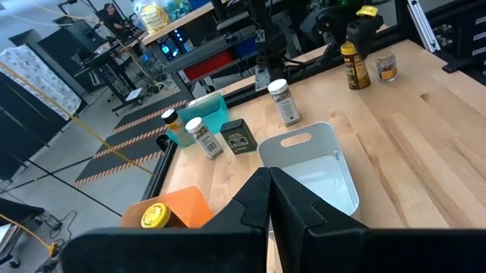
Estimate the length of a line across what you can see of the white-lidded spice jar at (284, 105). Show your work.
Physical size ≈ 11.3 cm
Opposite edges: (275, 80), (292, 124)
Size in pixels = √((292 - 275)² + (124 - 80)²) = 47 px
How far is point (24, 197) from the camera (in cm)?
336.4
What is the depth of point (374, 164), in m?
0.42
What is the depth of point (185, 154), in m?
0.72
